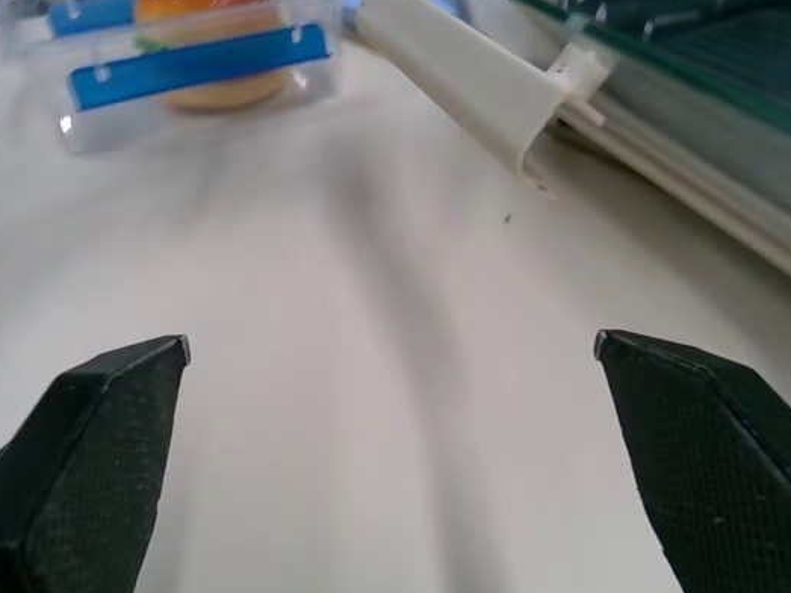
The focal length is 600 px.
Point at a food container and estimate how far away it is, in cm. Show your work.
Pixel: (183, 50)
Edge pixels: (28, 72), (339, 18)
Size in pixels = √((339 − 28)² + (72 − 18)²) = 316 px
Actual size ≈ 17.8 cm
Distance = focal length × actual size ÷ size in pixels = 600 × 17.8 ÷ 316 = 33.8 cm
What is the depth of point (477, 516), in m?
0.166
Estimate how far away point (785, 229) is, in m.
0.205
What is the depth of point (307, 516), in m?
0.170
